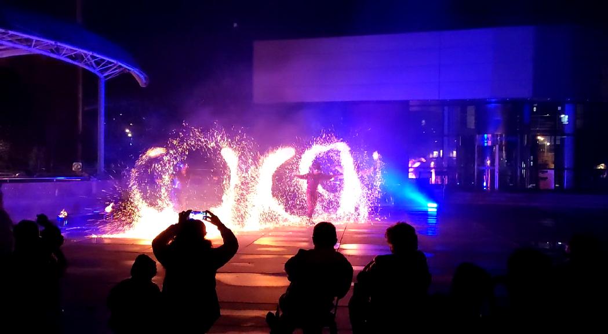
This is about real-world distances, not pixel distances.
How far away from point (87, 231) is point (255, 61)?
1650 cm

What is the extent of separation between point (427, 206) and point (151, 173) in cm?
1514

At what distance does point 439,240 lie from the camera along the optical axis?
1072cm

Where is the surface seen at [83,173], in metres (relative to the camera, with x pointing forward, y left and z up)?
(18.77, 9.00, -0.25)

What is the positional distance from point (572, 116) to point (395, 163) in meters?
10.2

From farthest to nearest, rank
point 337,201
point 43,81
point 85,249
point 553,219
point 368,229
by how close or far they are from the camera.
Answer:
point 43,81, point 337,201, point 553,219, point 368,229, point 85,249

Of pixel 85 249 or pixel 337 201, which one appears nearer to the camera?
pixel 85 249

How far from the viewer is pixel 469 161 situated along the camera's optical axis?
26547 millimetres

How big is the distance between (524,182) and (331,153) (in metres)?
10.9

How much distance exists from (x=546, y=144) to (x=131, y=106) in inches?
1164

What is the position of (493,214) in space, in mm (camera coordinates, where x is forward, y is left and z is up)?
(17688, -7282, -1815)

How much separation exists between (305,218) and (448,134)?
14696 mm

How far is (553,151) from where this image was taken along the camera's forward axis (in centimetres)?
2611

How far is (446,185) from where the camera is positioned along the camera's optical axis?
86.3 ft

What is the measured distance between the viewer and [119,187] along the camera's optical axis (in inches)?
715

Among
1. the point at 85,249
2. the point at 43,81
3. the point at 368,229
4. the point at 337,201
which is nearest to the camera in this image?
the point at 85,249

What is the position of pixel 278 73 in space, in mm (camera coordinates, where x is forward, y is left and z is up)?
(25828, 1431, 5251)

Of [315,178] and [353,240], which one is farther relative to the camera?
[315,178]

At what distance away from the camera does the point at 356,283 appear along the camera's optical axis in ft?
11.1

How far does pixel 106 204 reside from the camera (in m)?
16.7

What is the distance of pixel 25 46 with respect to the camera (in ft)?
44.1

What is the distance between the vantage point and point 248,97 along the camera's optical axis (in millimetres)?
27047

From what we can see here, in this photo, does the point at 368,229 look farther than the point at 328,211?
No
